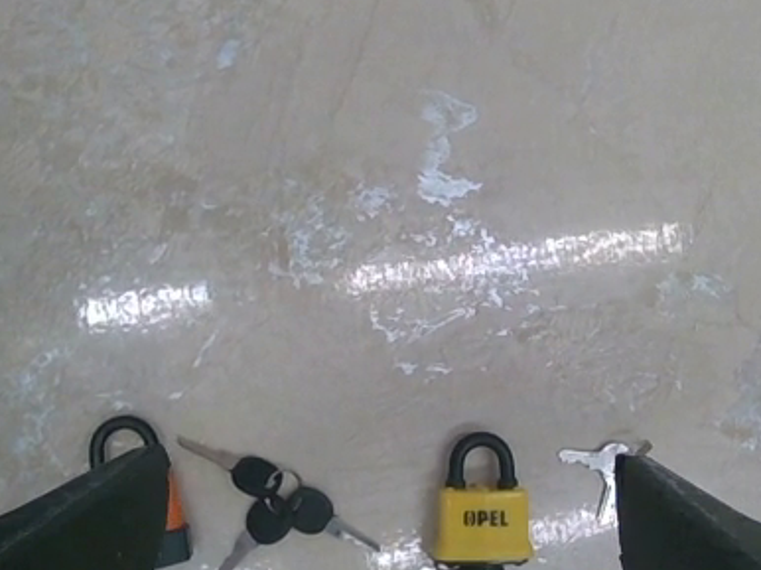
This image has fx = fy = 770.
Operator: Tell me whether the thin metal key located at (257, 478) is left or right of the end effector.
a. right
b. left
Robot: b. left
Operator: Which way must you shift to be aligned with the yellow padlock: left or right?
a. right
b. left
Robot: a. right
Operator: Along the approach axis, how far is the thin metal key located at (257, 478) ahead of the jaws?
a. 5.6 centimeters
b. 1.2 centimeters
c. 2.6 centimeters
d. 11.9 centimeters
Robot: d. 11.9 centimeters
